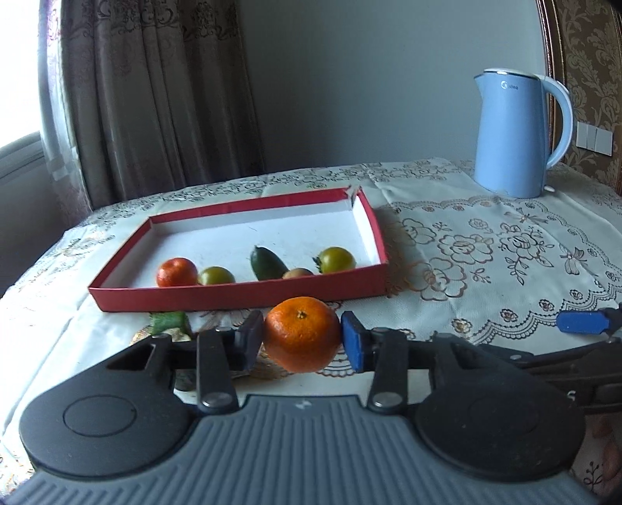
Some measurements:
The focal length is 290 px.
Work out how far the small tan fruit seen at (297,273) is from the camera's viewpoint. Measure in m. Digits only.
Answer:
0.254
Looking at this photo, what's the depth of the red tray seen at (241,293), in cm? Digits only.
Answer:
24.5
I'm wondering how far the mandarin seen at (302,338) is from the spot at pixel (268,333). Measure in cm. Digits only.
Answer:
1.7
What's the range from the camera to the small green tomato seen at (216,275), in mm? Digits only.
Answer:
258
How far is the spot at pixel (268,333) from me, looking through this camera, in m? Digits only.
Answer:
0.132
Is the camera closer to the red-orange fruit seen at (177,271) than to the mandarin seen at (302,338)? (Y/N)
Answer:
N
